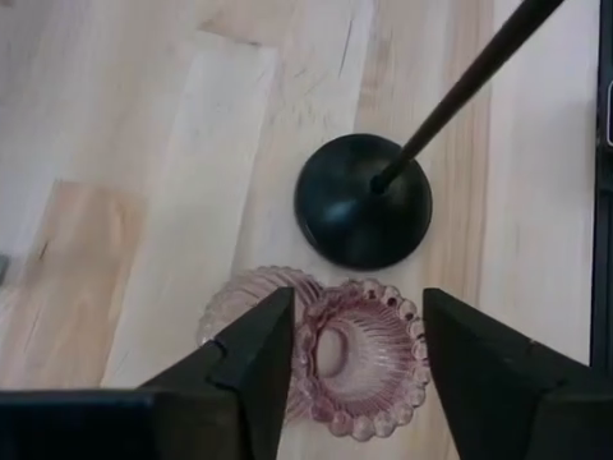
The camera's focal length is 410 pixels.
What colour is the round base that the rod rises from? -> The round base is black.
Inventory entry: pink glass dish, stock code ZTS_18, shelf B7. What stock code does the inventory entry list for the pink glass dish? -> ZTS_18
What's the range from the camera to the point at [33, 23]? Roughly is fine. -> about 0.22m
Are the camera and the point at [119, 136] more than 0.097m apart? -> yes
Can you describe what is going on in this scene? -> A camera looks down past two dark gripper fingers at a pale wooden surface. Pink translucent glassware with a beaded rim sits near the fingers, and behind it stands a glossy black round base with a dark rod rising from it. Parts of other dark objects show at the edges of the view.
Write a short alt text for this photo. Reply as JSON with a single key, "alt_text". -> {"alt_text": "A gripper above pink ribbed glassware on a wooden surface, next to a black round base with a dark rod."}
Tell me how far into the scene the tall black holder @ [365, 217] sits, measured from the camera. Roughly is fine. -> about 0.22m
Say the depth of the point at [385, 99]. Roughly is fine. -> about 0.25m
